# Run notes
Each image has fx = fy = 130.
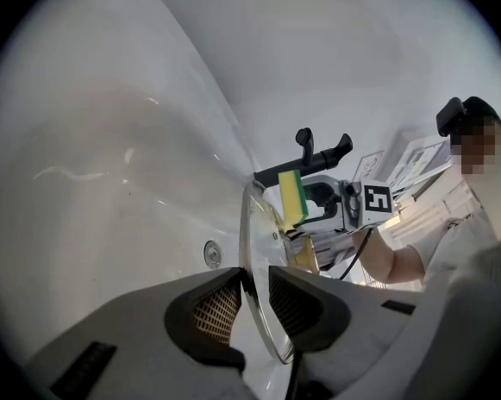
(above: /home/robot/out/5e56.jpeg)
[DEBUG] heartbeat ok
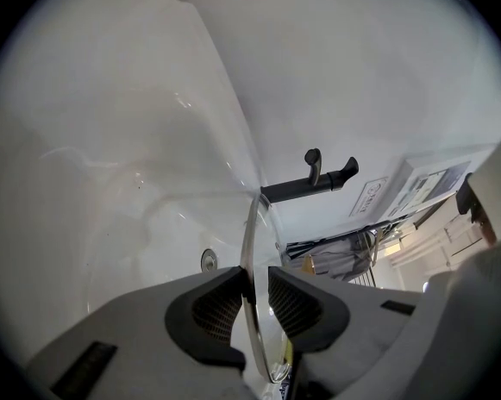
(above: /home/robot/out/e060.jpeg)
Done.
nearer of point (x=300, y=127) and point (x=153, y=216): point (x=153, y=216)
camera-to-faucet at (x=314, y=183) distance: 25.2 cm
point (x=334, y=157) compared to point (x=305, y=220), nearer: point (x=334, y=157)
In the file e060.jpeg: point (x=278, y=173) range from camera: 34.2 cm
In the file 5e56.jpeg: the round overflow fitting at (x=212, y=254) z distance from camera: 25.8 cm
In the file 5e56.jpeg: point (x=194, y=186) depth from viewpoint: 17.7 cm
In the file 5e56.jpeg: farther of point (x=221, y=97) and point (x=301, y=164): point (x=301, y=164)
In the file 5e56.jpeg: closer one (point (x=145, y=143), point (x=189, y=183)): point (x=145, y=143)
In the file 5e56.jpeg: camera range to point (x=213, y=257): 25.9 cm
